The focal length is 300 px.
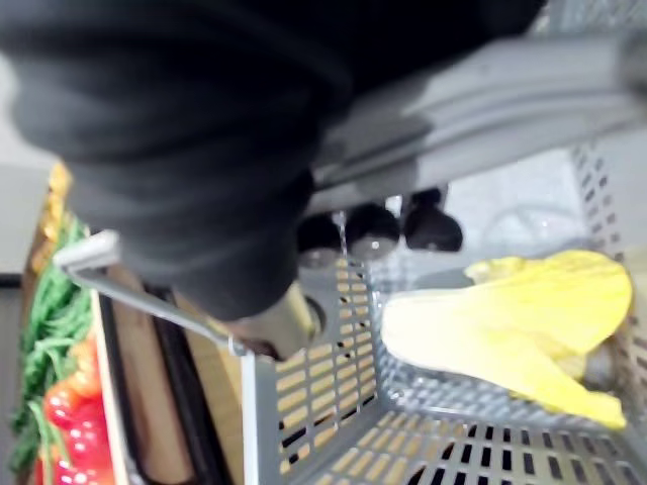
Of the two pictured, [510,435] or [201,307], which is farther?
[510,435]

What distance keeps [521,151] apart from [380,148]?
0.03m

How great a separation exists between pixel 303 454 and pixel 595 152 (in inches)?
13.11

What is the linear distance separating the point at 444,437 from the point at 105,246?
306mm

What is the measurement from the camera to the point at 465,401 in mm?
300

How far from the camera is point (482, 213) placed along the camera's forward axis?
30.2 cm

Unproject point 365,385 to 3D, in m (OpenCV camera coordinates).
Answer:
(0.053, 0.139, 0.323)

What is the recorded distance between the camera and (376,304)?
0.35m

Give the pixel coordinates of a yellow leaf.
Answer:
(525,324)

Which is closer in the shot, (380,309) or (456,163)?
(456,163)

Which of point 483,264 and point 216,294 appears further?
point 483,264

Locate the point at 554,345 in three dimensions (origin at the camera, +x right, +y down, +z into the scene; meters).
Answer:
(0.182, 0.069, 0.232)

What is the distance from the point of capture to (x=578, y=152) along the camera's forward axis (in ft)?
0.83

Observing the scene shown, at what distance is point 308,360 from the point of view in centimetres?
26.6

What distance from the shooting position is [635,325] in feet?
0.68

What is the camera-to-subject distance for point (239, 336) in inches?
3.34

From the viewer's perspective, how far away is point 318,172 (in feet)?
0.24
